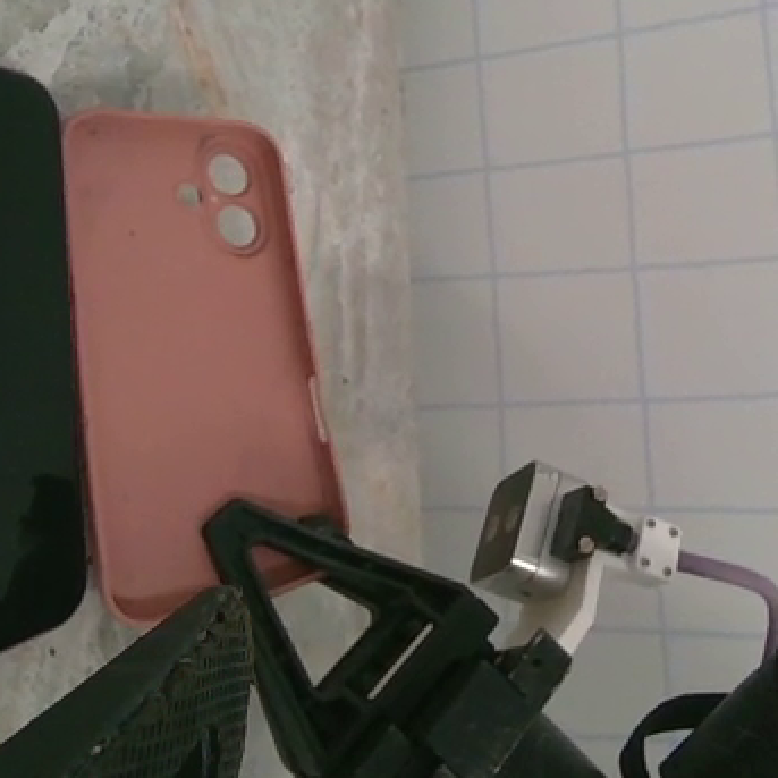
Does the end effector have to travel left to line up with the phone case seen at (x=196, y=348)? Yes
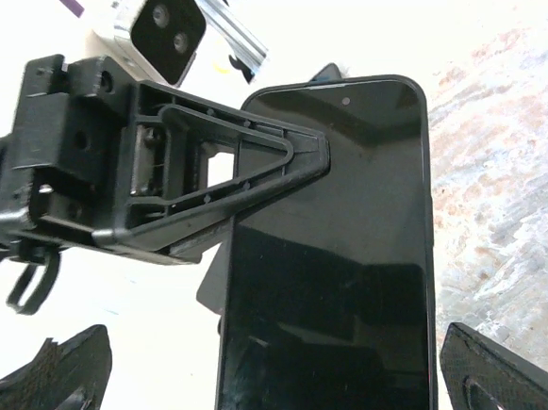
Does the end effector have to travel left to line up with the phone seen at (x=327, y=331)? No
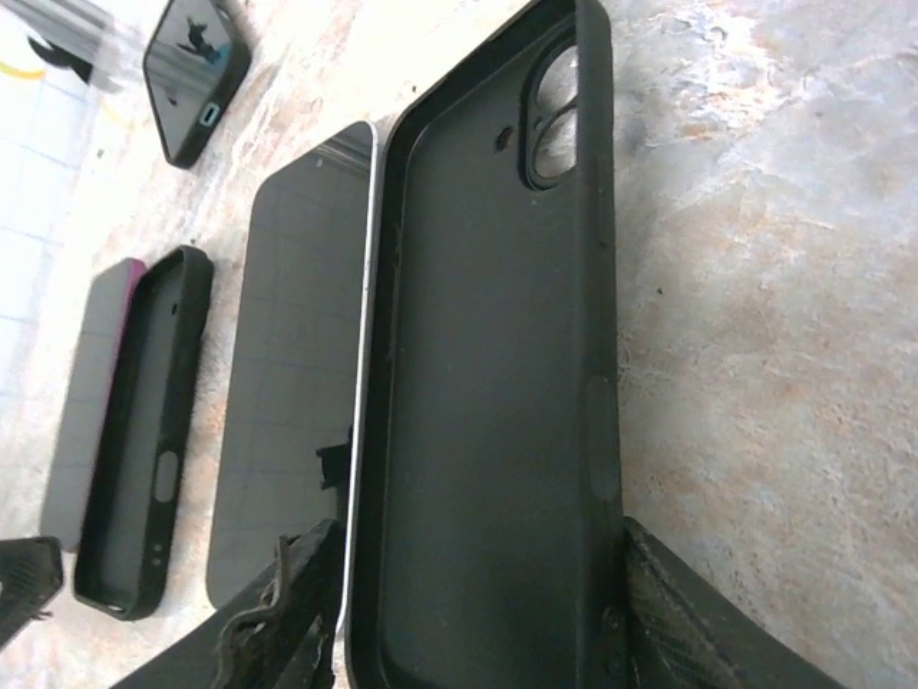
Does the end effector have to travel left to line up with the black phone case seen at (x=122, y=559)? Yes
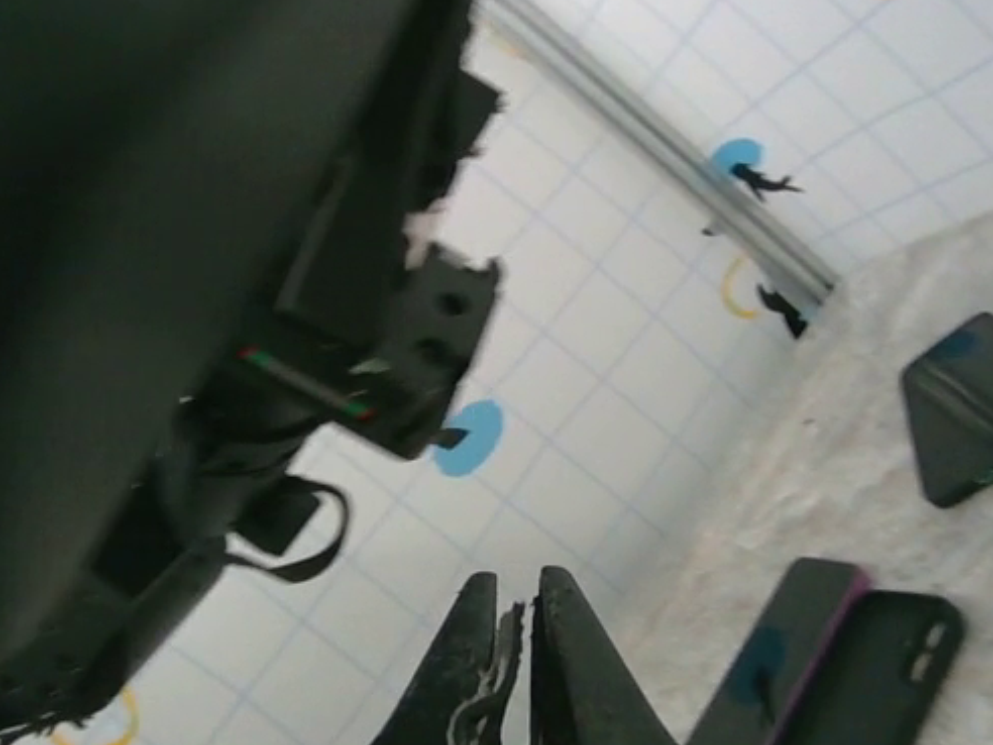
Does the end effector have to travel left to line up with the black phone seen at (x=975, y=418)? No
